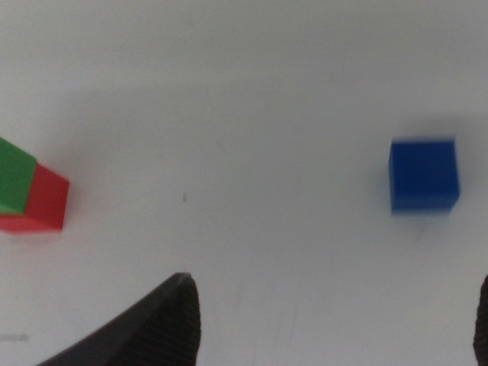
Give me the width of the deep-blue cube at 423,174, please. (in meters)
Approximately 0.052 meters.
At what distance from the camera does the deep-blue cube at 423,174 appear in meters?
About 0.363 meters from the camera.
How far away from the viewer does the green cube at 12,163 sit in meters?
I'd estimate 0.364 meters.
